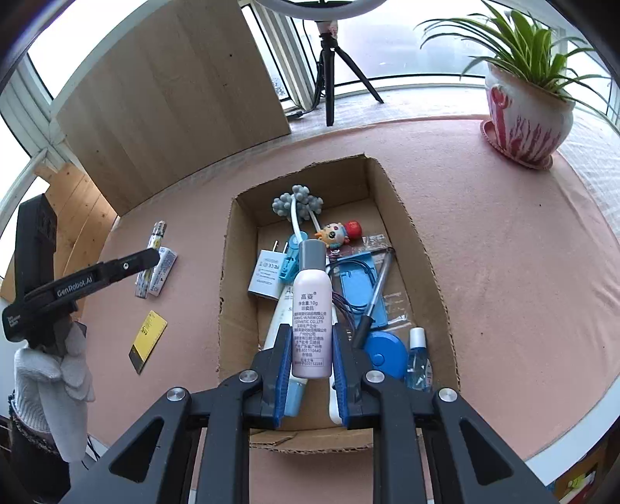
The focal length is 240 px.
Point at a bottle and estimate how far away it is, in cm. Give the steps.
Location: (313, 284)
Endpoints: (311, 378), (312, 239)
Size in the image = √((312 - 311)² + (378 - 239)²) = 139 px
True size ≈ 7.0 cm
Distance = focal length × true size / size in the image = 240 × 7.0 / 139 = 12.1 cm
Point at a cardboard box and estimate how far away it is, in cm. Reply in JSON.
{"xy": [353, 188], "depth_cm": 27.1}
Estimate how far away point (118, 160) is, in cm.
40.5
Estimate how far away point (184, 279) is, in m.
0.317
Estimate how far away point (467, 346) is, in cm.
17.7
